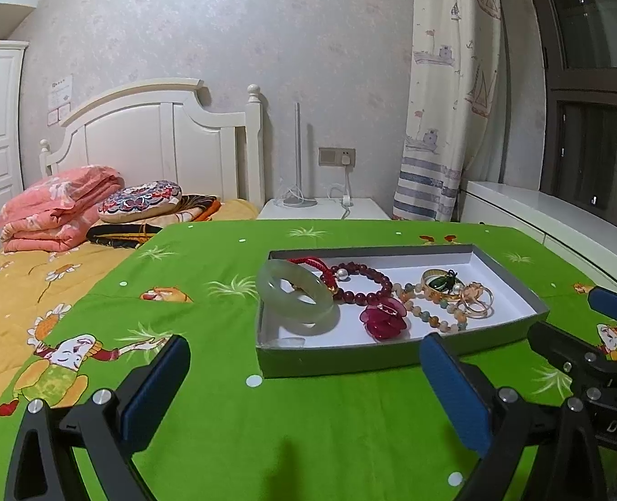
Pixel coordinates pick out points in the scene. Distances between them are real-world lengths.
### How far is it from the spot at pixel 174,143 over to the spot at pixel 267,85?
They're about 53.4 cm apart.

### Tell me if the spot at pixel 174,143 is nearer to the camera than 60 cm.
No

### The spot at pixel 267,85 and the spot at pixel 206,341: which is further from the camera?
Farther: the spot at pixel 267,85

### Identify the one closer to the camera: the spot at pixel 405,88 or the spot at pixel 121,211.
The spot at pixel 121,211 is nearer the lens.

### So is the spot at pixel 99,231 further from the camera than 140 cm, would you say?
No

